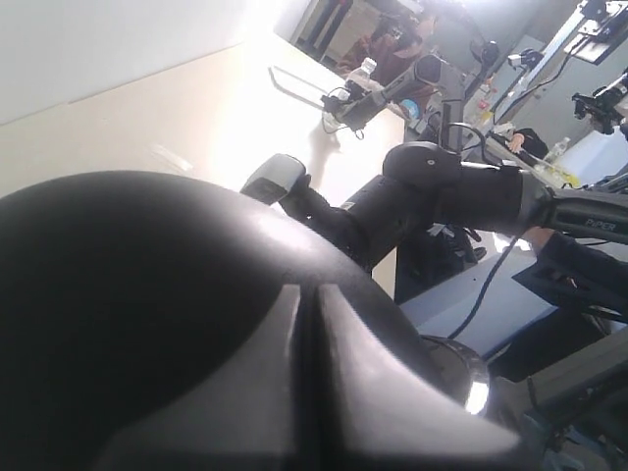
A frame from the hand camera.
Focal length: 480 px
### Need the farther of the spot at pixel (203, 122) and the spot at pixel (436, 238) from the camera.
the spot at pixel (436, 238)

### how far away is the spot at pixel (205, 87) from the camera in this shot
3.8ft

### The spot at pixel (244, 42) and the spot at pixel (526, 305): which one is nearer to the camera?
the spot at pixel (526, 305)

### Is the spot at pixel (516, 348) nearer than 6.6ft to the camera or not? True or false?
true

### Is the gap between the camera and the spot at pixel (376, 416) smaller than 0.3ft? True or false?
true

